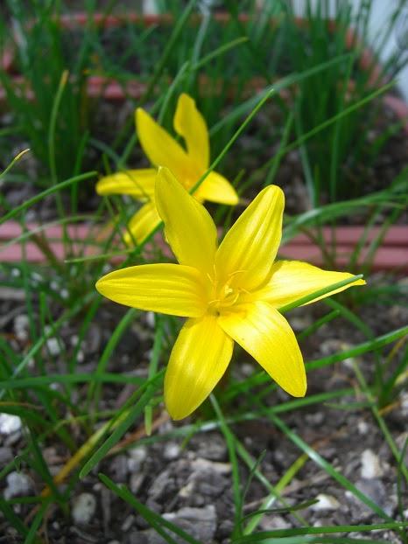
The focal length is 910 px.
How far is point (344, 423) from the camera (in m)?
0.237
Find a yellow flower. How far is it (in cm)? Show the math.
Pixel: (222, 294)
Edge pixels: (167, 170), (291, 394)
Apparent size = sqrt((291 - 167)^2 + (394 - 170)^2) = 256 px
Actual size: about 5.1 cm
Distance from the camera = focal length * actual size / apparent size = 910 * 5.1 / 256 = 18.1 cm
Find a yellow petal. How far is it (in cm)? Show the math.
Pixel: (156, 289)
Edge pixels: (96, 282), (202, 294)
Apparent size = sqrt((202 - 96)^2 + (294 - 282)^2) = 107 px
Actual size: about 2.1 cm
Distance from the camera = focal length * actual size / apparent size = 910 * 2.1 / 107 = 17.9 cm
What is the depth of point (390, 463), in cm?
22.5
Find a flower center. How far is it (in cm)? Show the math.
Pixel: (225, 295)
Edge pixels: (212, 312), (242, 270)
Apparent size = sqrt((242 - 212)^2 + (312 - 270)^2) = 52 px
Actual size: about 1.1 cm
Distance from the camera = focal length * actual size / apparent size = 910 * 1.1 / 52 = 19.3 cm
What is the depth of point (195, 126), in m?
0.217
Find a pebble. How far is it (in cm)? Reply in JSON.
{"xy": [372, 494], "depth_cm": 21.7}
